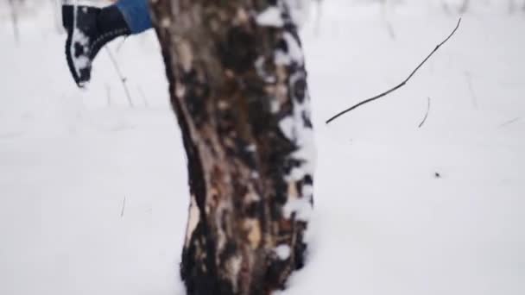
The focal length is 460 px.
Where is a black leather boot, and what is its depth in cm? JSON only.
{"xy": [89, 36], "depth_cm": 168.4}
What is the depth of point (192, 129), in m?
0.877
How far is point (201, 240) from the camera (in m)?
0.975
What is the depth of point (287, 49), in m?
0.833
